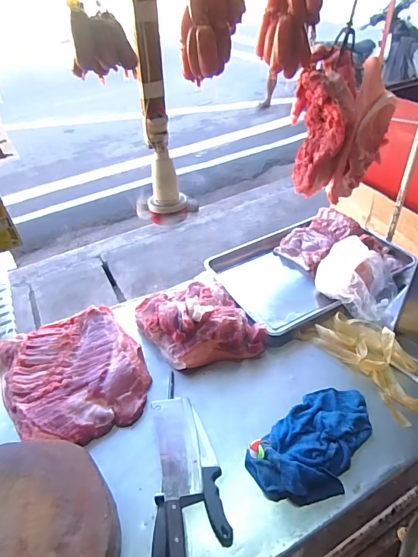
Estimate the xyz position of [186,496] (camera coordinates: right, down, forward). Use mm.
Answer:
(-43, 419, 713)

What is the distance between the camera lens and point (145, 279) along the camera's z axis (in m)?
2.378

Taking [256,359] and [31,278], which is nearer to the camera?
[256,359]

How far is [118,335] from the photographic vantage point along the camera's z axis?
99.3cm

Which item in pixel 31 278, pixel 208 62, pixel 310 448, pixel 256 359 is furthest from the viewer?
pixel 31 278

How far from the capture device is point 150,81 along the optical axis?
644mm

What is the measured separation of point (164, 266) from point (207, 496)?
6.094 feet

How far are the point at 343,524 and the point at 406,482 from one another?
0.294 meters

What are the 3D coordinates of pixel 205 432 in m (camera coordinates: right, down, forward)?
(-0.009, 0.343, 0.825)

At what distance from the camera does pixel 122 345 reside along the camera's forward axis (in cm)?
96.5

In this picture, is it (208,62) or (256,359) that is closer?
(208,62)

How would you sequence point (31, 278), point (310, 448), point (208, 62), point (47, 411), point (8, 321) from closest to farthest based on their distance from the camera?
point (208, 62) → point (310, 448) → point (47, 411) → point (8, 321) → point (31, 278)

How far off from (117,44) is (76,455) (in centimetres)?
72.0

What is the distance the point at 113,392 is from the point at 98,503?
0.266 m

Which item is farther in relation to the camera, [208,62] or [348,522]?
[348,522]

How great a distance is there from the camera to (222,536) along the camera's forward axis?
67.4cm

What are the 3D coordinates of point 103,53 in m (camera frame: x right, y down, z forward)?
(-0.154, -0.329, 0.542)

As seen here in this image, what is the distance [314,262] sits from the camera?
118.2 cm

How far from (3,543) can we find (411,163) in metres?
1.308

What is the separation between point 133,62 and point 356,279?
74.6cm

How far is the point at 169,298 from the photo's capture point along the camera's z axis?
1.075 metres

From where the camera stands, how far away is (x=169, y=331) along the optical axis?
37.91 inches

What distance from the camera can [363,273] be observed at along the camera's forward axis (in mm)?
1026
